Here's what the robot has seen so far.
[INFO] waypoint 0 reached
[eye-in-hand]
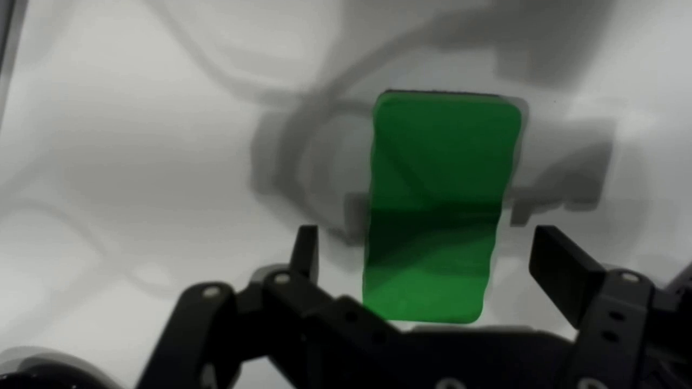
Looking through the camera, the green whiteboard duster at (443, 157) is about 153 millimetres away.
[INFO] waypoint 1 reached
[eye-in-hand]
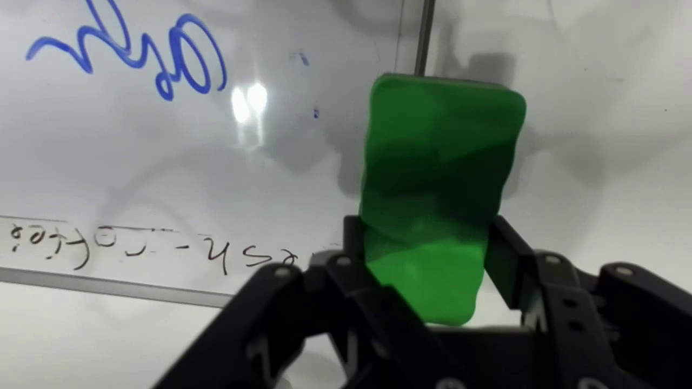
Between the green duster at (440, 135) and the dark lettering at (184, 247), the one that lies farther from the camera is the dark lettering.
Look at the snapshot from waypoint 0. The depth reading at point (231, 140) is 173 millimetres.
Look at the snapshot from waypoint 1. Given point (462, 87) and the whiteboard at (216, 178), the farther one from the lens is the whiteboard at (216, 178).
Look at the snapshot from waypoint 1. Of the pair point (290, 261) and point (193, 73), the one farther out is point (290, 261).
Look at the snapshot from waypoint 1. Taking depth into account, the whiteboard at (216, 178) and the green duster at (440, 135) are 167 millimetres apart.
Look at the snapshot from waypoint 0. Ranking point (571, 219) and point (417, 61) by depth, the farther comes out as point (571, 219).
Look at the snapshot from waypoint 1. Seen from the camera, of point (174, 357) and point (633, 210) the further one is point (174, 357).
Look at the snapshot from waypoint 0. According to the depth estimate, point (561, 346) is 91 millimetres from the camera.
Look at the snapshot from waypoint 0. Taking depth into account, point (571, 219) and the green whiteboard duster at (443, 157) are 77 millimetres apart.
